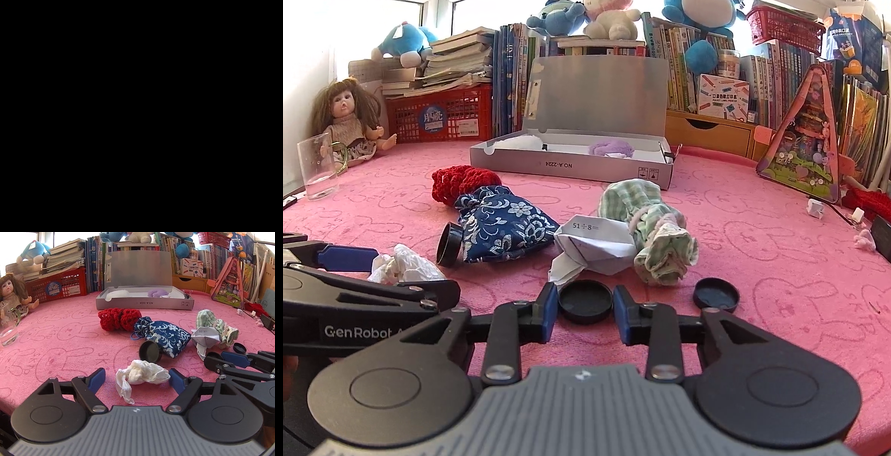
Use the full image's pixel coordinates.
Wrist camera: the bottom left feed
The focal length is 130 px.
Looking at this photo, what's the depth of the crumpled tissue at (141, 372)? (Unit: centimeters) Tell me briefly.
From where the picture was taken, the crumpled tissue at (141, 372) is about 13.3 centimeters away.
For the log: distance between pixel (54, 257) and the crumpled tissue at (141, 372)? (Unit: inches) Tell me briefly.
The distance of pixel (54, 257) from the crumpled tissue at (141, 372) is about 26.6 inches.
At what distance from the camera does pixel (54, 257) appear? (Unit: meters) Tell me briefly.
From the viewpoint of this photo, pixel (54, 257) is 0.432 meters away.
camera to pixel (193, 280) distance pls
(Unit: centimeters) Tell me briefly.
From where the picture was taken, pixel (193, 280) is about 57.5 centimeters away.
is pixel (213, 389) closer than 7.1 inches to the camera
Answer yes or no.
Yes
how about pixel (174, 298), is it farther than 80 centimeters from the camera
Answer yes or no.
No
